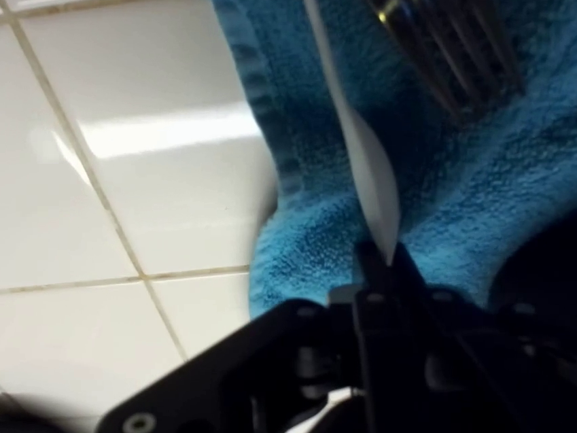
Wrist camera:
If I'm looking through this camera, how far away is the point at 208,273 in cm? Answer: From where the picture was taken, the point at 208,273 is about 21.0 centimetres away.
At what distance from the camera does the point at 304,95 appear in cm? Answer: From the look of it, the point at 304,95 is 14.9 centimetres from the camera.
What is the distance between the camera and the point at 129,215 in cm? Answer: The camera sees the point at 129,215 at a depth of 19.1 centimetres.
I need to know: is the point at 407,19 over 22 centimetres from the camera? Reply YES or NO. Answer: NO.
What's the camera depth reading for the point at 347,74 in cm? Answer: The camera sees the point at 347,74 at a depth of 14.3 centimetres.
